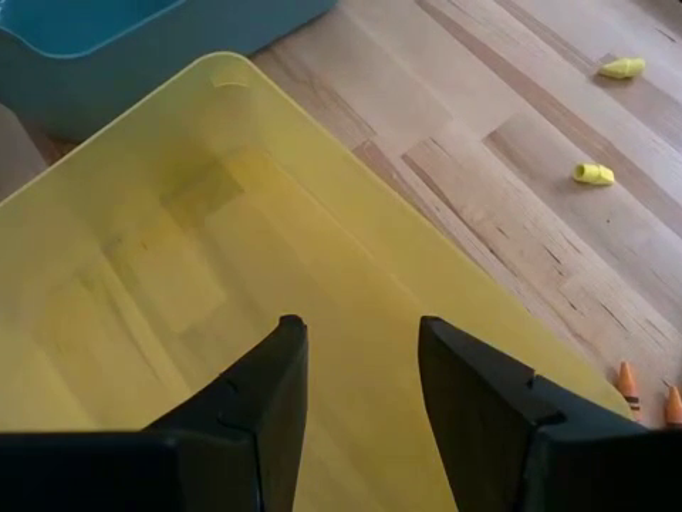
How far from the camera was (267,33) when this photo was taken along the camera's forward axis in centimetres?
29.0

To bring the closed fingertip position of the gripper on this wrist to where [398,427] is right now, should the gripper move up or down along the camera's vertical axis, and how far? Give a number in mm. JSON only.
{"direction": "down", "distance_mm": 67}

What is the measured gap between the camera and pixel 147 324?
24.8 cm

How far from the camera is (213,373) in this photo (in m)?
0.24

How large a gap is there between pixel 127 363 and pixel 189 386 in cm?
3.7

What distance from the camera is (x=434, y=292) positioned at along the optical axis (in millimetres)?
254

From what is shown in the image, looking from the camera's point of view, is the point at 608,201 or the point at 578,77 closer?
the point at 608,201

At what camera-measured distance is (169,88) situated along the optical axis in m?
0.23

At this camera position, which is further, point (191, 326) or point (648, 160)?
point (648, 160)

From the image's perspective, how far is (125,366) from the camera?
241mm

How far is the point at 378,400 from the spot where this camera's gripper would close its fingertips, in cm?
13.8

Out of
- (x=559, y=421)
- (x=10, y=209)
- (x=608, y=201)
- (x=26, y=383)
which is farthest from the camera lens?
(x=608, y=201)

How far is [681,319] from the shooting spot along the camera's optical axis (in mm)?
249

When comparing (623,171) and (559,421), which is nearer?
(559,421)

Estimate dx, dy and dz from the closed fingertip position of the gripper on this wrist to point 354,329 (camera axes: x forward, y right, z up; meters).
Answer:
(0.138, 0.000, -0.021)

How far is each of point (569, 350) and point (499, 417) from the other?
0.20m

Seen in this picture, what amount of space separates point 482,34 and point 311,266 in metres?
0.20

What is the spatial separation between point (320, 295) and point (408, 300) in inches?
1.89

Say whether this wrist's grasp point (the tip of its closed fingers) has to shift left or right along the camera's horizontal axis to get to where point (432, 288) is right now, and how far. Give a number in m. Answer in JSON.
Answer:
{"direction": "right", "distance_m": 0.043}

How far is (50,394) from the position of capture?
236mm

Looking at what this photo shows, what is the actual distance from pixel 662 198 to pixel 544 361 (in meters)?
0.12

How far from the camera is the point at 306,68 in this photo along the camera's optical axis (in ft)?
1.00

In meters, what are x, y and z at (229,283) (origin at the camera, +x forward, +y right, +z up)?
(0.256, -0.062, -0.015)

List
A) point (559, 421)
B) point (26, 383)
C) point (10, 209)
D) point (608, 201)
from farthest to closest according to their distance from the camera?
point (608, 201)
point (26, 383)
point (10, 209)
point (559, 421)

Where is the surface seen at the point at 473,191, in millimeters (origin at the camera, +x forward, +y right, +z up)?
(275, 78, 38)

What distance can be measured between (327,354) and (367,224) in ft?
0.26

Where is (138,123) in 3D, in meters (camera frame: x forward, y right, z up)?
(0.233, -0.104, 0.068)
